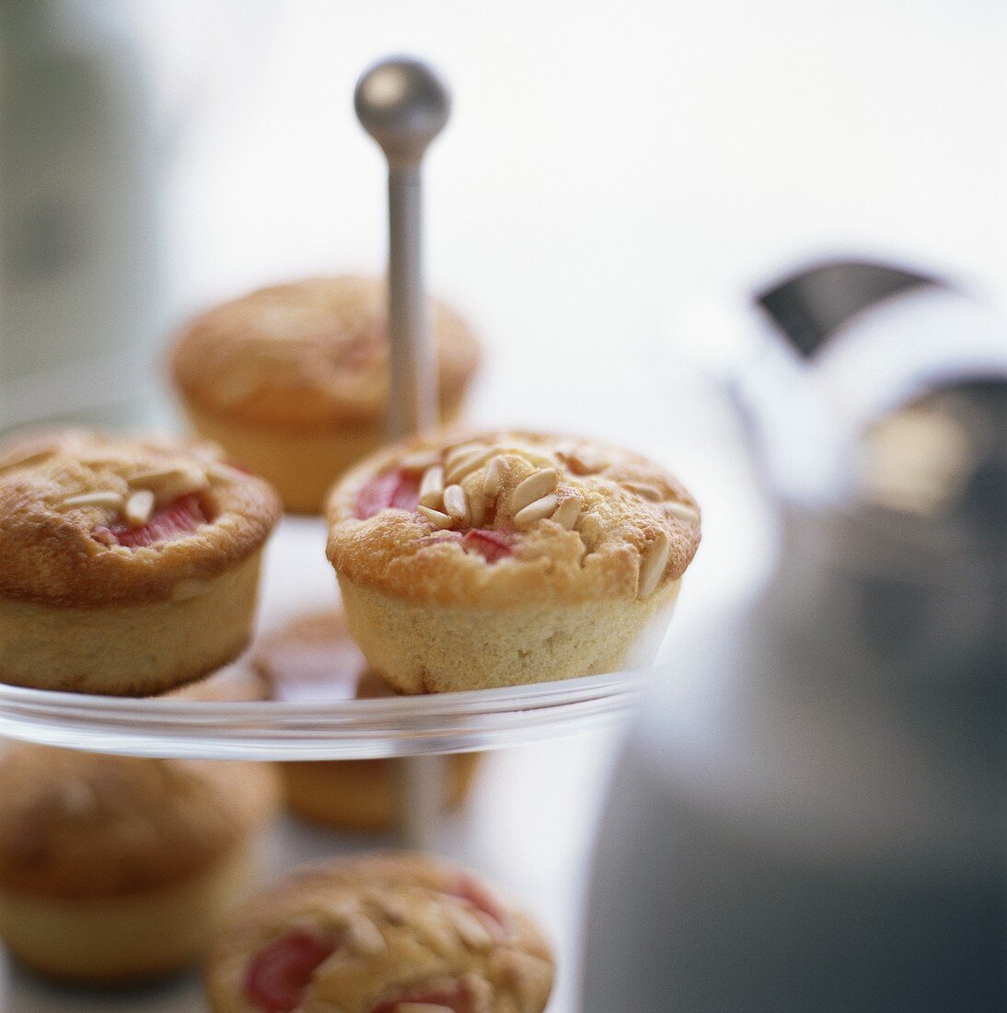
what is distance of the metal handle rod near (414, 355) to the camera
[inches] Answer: Maybe 16.4 inches.
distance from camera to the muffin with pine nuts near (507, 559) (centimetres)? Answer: About 34.2 centimetres.
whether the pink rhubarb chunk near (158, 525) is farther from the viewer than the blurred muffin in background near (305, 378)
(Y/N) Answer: N
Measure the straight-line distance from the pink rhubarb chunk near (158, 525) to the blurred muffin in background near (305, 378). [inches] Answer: It comes to 3.5 inches.
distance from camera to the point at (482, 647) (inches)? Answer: About 13.7 inches from the camera.
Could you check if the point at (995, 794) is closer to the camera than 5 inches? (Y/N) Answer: N
